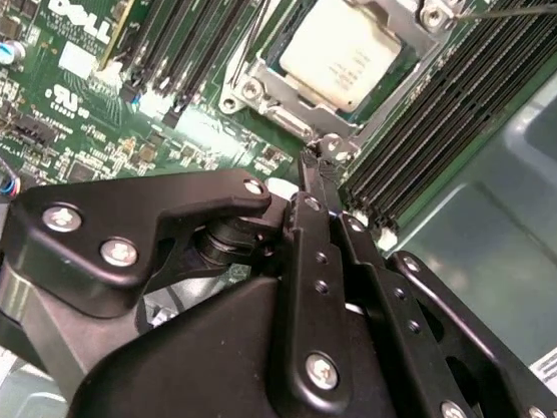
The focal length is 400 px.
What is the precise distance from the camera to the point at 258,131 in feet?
0.636

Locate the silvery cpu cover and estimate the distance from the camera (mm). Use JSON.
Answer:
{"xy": [411, 33], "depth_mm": 166}

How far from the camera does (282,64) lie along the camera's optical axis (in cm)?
17.1

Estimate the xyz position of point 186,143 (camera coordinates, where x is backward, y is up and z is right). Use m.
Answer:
(-0.196, 0.032, -0.045)

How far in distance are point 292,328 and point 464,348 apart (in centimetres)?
5.7

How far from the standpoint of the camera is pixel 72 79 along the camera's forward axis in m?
0.179

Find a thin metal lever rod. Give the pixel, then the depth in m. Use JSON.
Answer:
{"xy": [550, 8], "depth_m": 0.123}

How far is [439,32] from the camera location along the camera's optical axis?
0.170m

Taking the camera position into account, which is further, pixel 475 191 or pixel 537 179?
pixel 475 191

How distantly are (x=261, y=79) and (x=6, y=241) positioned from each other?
13.3cm

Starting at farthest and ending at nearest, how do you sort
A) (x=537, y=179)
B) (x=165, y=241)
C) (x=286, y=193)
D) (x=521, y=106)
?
(x=521, y=106) > (x=537, y=179) > (x=286, y=193) > (x=165, y=241)

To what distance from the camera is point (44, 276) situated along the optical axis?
0.066 meters

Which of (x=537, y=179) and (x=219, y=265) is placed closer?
(x=219, y=265)

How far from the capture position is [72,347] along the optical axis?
6.1 cm

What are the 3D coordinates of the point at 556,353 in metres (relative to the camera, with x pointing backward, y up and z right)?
(-0.128, -0.047, 0.090)

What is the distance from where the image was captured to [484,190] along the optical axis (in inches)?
7.43

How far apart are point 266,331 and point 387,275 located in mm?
40

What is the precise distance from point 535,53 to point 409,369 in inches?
6.74

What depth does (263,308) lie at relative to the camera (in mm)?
81
